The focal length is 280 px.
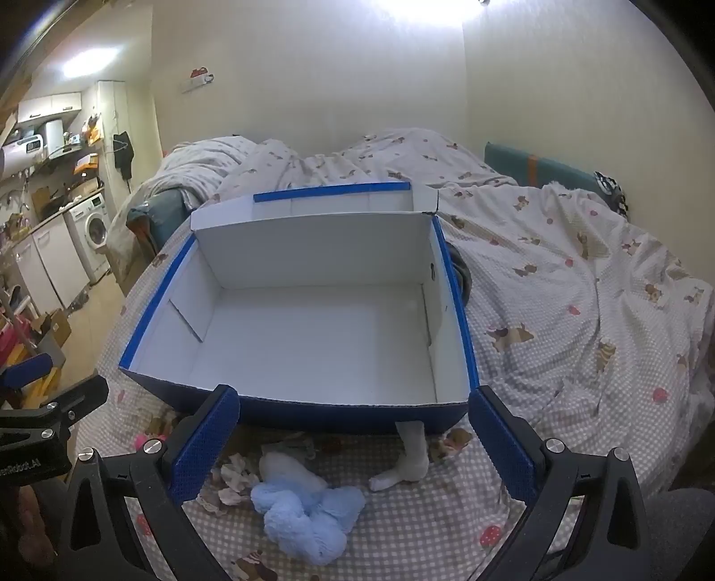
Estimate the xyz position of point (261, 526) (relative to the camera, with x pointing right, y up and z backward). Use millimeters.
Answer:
(-82, -188, -174)

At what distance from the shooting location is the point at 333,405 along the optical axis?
0.596 feet

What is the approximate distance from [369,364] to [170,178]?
76.4cm

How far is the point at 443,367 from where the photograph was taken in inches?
10.67

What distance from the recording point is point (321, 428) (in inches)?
9.68

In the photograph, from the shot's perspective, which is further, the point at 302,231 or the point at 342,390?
the point at 302,231

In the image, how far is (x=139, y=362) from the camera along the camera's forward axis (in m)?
0.230

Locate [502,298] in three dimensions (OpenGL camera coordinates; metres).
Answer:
(0.240, 0.019, -0.404)

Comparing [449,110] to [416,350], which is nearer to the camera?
[416,350]

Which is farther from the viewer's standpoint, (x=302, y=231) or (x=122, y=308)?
(x=122, y=308)

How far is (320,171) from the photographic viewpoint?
115.9cm

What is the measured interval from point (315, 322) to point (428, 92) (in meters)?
1.816

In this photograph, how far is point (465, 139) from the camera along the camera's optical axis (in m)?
1.549

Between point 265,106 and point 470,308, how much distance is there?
1.702 meters

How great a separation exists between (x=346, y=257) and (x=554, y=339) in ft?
1.077

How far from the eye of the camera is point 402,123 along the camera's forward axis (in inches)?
57.59

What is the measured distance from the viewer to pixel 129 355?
21.7cm

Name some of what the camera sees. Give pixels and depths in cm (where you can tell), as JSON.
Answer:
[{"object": "white sock", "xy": [405, 465], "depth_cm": 20.6}, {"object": "checked bedsheet", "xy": [559, 358], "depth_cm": 29.7}, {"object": "fluffy light-blue cloth", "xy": [309, 514]}]
